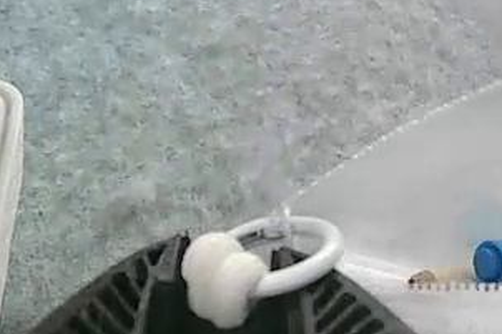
the white bead depth estimate (mm): 114
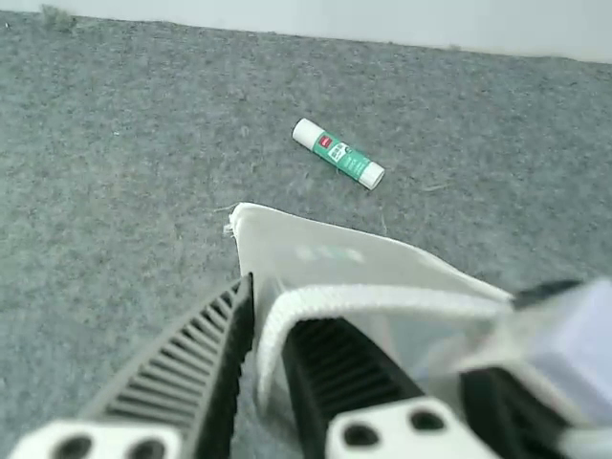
the glue stick depth estimate (mm): 323
